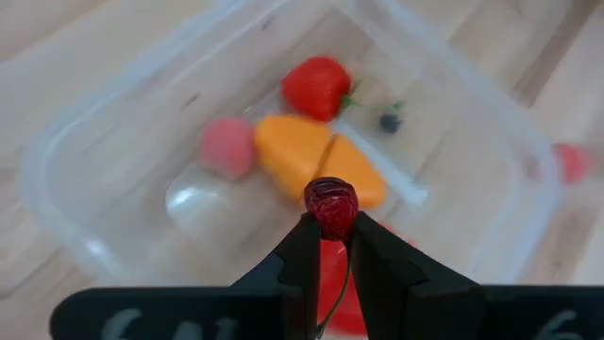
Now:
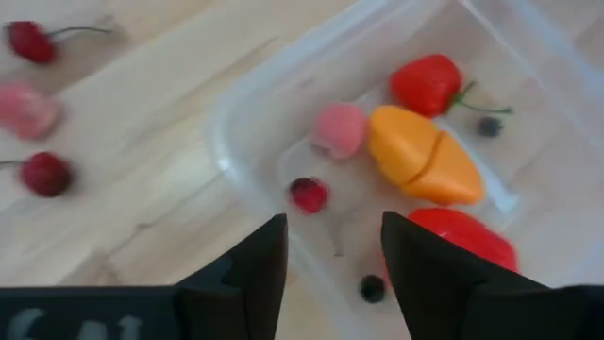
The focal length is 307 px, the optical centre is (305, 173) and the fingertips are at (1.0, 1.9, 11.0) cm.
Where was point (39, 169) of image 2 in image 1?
out of view
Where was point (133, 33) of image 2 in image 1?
out of view
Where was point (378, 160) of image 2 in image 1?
[271, 174]
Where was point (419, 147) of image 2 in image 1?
[308, 156]
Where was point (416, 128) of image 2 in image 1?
[305, 136]
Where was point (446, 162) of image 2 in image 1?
[340, 168]
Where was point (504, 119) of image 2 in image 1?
[400, 114]
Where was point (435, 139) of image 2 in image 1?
[327, 144]
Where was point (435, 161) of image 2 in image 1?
[327, 168]
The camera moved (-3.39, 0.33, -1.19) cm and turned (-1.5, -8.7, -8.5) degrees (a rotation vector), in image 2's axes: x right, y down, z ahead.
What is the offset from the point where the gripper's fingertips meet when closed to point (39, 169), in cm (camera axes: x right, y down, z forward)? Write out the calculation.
In image 1: out of view, so can't triangulate
Depth by eye ≈ 15.7 cm
Right of the camera ≈ -13.8 cm
Down from the camera ≈ -0.2 cm
Offset = (right, down, depth) - fingertips = (-13.8, -0.2, 15.7) - (1.0, 1.9, 11.0) = (-14.8, -2.1, 4.7) cm
Is that point where the fingertips would close? no
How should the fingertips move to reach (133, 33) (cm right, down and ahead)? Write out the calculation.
In image 1: out of view, so can't triangulate
Depth by eye ≈ 19.4 cm
Right of the camera ≈ -11.0 cm
Down from the camera ≈ -9.0 cm
Offset = (right, down, depth) - fingertips = (-11.0, -9.0, 19.4) - (1.0, 1.9, 11.0) = (-12.0, -10.9, 8.4) cm
Is that point where the fingertips would close? no
